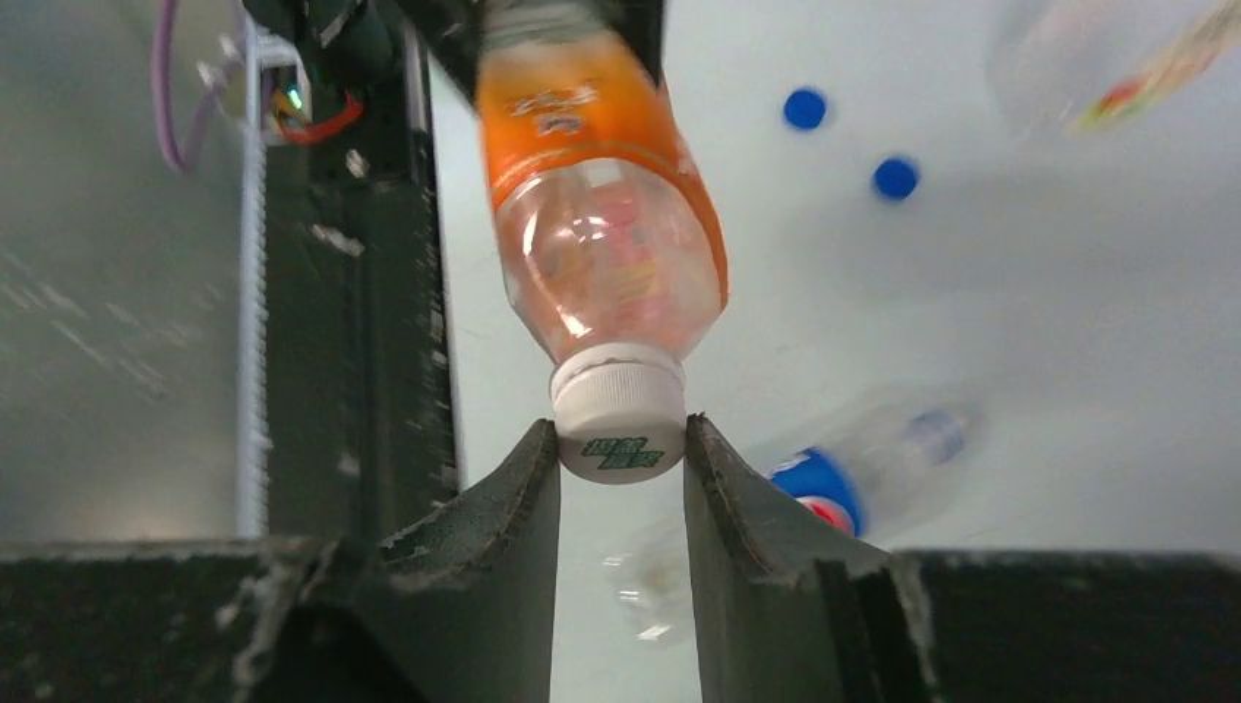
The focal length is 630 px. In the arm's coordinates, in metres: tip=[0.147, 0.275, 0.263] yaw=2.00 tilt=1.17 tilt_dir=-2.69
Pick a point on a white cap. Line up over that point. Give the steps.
White cap: pixel (619, 422)
Where the gripper would land: (622, 428)
Error right in the picture: about 0.000 m
Error up in the picture: about -0.002 m
Picture right, in the arm's axes = (cos(yaw), sin(yaw)) = (cos(2.00), sin(2.00)) = (-0.416, 0.909)
Picture up, in the arm's axes = (-sin(yaw), cos(yaw)) = (-0.909, -0.416)
Move = error right * picture right + error up * picture up = 0.000 * (-0.416, 0.909) + (-0.002) * (-0.909, -0.416) = (0.002, 0.001) m
Target = tip + move = (0.147, 0.275) + (0.002, 0.001) = (0.149, 0.276) m
Length of the move = sqrt(0.002^2 + 0.001^2) = 0.002 m
Lined up to begin with (within 0.02 m)? 0.002 < 0.02, so yes
